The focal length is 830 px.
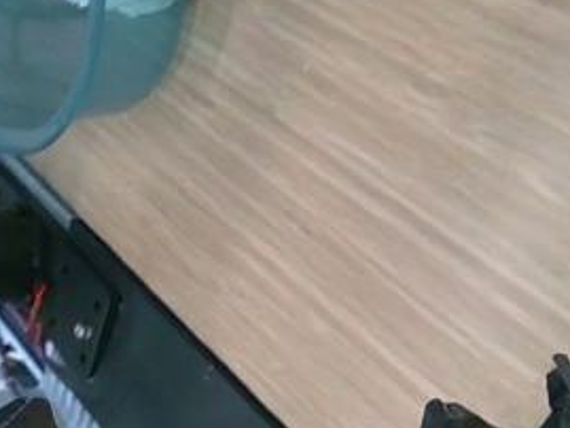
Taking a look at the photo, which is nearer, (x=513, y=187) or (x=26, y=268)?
(x=513, y=187)

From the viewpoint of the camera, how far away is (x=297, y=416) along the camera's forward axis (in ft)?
1.297

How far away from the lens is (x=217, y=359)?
1.437ft

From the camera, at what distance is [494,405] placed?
31.9 centimetres

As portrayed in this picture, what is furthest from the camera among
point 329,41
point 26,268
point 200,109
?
point 26,268

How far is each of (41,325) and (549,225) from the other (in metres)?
0.362

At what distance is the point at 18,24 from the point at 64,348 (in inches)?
8.62

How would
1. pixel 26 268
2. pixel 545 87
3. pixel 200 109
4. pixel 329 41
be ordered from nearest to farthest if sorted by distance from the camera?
pixel 545 87 → pixel 329 41 → pixel 200 109 → pixel 26 268

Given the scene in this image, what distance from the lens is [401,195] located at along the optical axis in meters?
0.348

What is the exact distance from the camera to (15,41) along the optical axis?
0.567 m

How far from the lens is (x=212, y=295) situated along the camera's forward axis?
1.429ft

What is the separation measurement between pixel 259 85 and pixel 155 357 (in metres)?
0.168

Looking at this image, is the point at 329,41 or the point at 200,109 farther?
the point at 200,109

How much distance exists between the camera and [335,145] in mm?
372

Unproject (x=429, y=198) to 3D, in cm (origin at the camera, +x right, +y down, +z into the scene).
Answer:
(5.7, -0.6, 33.9)

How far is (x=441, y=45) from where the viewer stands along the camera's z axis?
0.333 metres

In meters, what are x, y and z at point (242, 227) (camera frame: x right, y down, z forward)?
(-0.022, 0.008, 0.417)

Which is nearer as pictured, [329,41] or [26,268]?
[329,41]

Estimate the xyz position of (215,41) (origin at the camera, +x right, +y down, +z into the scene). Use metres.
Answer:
(-0.035, -0.085, 0.426)

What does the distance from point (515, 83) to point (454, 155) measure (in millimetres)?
36

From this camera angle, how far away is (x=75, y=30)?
511mm

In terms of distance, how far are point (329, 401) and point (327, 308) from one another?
44 mm

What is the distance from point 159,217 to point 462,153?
0.647 ft
